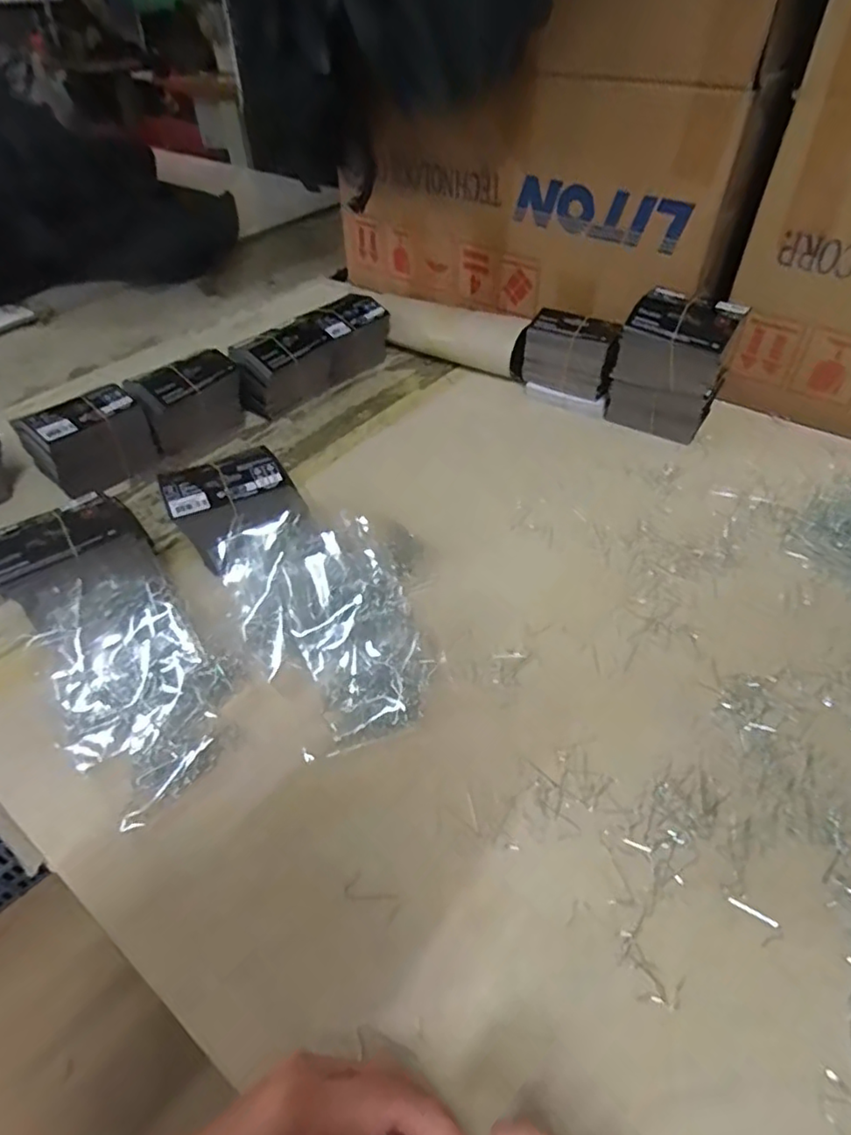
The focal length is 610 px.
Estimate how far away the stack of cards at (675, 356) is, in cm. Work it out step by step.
Edge pixels: (697, 299), (654, 436)
True size: about 15.4 cm
Size in the image = sqrt((697 - 654)^2 + (436 - 299)^2) = 144 px
Distance = focal length * true size / size in the image = 610 * 15.4 / 144 = 65.2 cm
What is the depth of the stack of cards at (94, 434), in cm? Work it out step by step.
Edge pixels: (35, 465), (148, 421)
True size: about 12.3 cm
Size in the image = sqrt((148 - 35)^2 + (465 - 421)^2) = 121 px
Distance = focal length * true size / size in the image = 610 * 12.3 / 121 = 62.0 cm
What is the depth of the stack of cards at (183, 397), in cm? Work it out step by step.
Edge pixels: (145, 414), (239, 376)
True size: about 11.2 cm
Size in the image = sqrt((239 - 145)^2 + (414 - 376)^2) = 101 px
Distance = focal length * true size / size in the image = 610 * 11.2 / 101 = 67.6 cm
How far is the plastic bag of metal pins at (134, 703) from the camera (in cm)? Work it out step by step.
Edge pixels: (53, 591), (190, 786)
True size: about 17.1 cm
Size in the image = sqrt((190 - 53)^2 + (786 - 591)^2) = 238 px
Distance = focal length * true size / size in the image = 610 * 17.1 / 238 = 43.8 cm
